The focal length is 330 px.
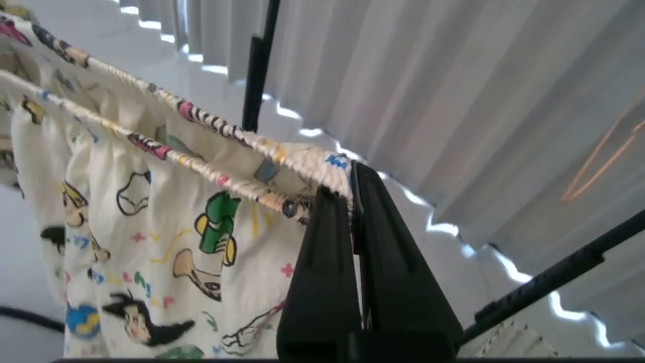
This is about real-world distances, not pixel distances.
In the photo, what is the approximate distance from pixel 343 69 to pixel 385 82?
0.731ft

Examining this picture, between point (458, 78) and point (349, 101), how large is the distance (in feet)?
1.700

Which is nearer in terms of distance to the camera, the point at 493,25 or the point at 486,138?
the point at 493,25

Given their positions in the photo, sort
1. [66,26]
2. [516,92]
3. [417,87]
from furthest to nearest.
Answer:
[66,26]
[417,87]
[516,92]

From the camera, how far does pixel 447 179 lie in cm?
143.8

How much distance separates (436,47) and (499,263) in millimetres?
968

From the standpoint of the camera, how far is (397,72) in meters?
1.316

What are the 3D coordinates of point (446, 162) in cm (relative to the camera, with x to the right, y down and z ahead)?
(53.8, -7.9, 139.5)

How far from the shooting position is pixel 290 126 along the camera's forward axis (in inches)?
67.39

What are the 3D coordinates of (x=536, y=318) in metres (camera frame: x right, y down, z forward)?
(0.872, 0.555, 1.307)

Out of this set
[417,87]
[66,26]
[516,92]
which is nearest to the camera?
[516,92]

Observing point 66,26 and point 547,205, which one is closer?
point 547,205

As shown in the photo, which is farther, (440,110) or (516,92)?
(440,110)

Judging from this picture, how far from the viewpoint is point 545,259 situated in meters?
1.326

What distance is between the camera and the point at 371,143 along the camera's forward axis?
1583 millimetres

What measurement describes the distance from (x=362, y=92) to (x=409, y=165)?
1.326 ft

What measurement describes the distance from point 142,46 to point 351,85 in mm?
1241

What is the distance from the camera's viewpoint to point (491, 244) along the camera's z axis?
1.480 meters

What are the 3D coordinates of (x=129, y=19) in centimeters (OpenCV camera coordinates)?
(-117.6, -99.1, 197.9)

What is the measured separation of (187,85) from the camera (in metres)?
1.721

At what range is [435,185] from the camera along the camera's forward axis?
1494mm

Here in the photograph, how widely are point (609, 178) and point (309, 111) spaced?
1.201 metres

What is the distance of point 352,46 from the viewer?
4.577 ft
